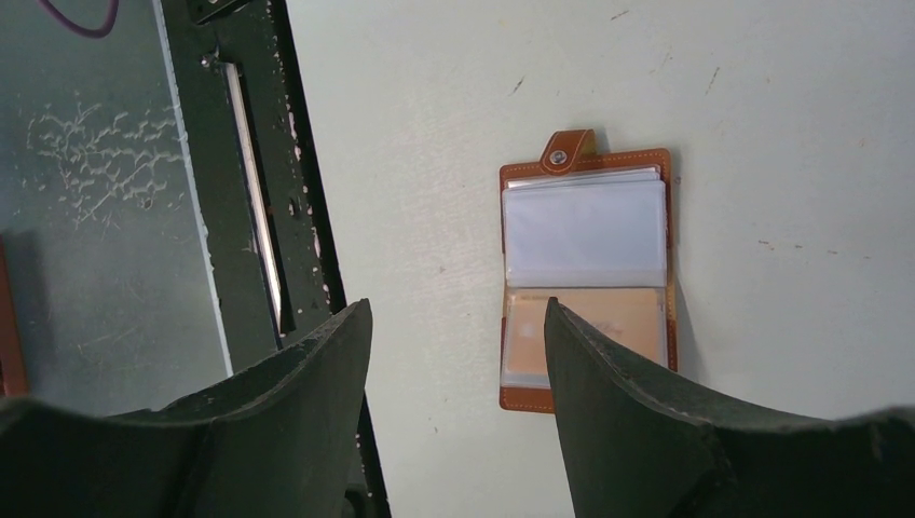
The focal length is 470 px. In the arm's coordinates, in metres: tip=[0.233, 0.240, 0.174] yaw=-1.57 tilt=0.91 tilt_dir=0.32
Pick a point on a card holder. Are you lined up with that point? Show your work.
Card holder: at (586, 200)
Where the gripper would land, going straight down: (551, 276)
Gap right in the image ≈ 0.021 m
Gap up in the image ≈ 0.047 m
Image right, in the arm's axes = (cos(yaw), sin(yaw)) = (cos(-1.57), sin(-1.57)) = (0.001, -1.000)
Image up, in the arm's axes = (-sin(yaw), cos(yaw)) = (1.000, 0.001)
Move = gap right × image right + gap up × image up = 0.021 × (0.001, -1.000) + 0.047 × (1.000, 0.001) = (0.047, -0.021) m
Target = tip + move = (0.233, 0.240) + (0.047, -0.021) = (0.280, 0.219) m
Distance to move = √(0.047² + (-0.021)²) = 0.051 m
Lined up (within 0.02 m)? 0.051 ≥ 0.02, so no
